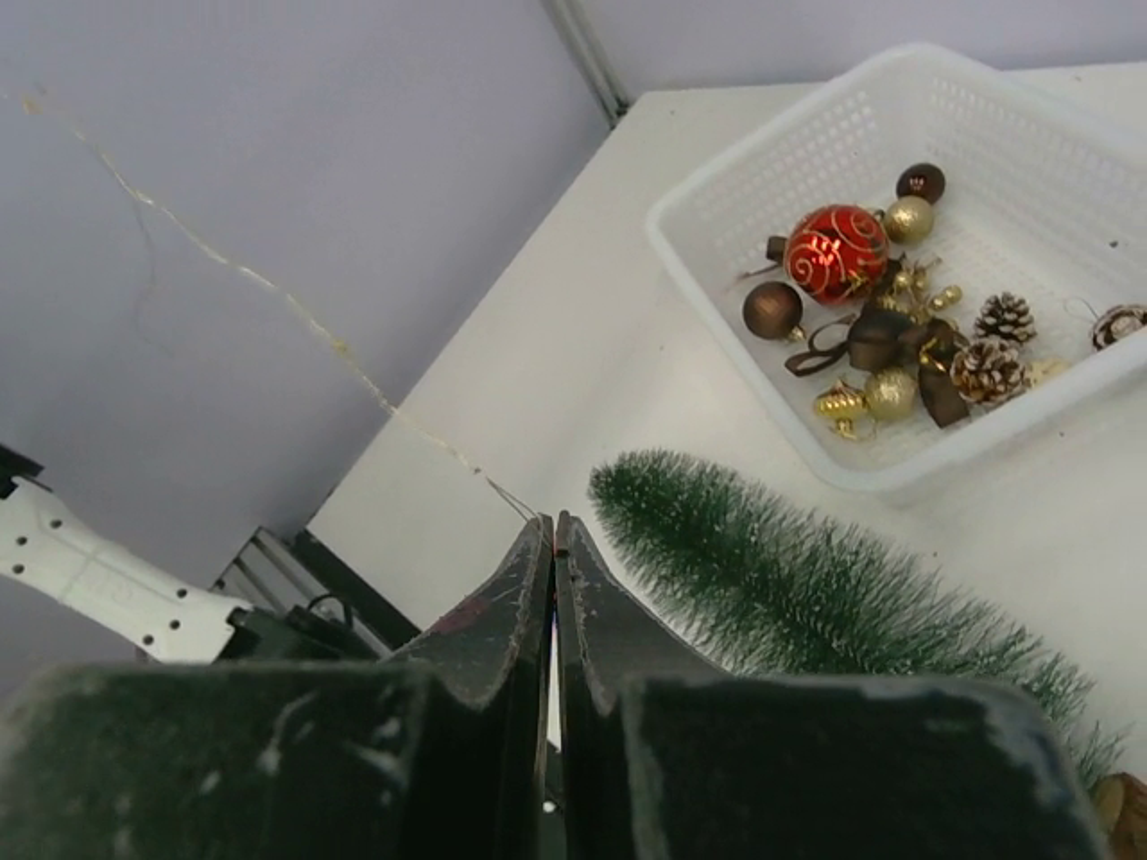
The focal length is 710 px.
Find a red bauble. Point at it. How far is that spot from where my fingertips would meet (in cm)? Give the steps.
Where the fingertips would meet: pixel (555, 531), depth ≈ 14.9 cm
Red bauble: pixel (837, 246), depth ≈ 51.8 cm
Forward = object depth - fingertip depth = 51.8 - 14.9 = 36.9 cm
Right of the fingertips ≈ 20.0 cm
Down from the fingertips ≈ -16.1 cm
Total distance = sqrt(forward^2 + right^2 + down^2) = sqrt(36.9^2 + 20.0^2 + (-16.1)^2) = 45.0 cm
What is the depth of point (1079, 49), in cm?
59.3
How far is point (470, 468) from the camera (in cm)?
69.4
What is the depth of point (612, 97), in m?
0.964
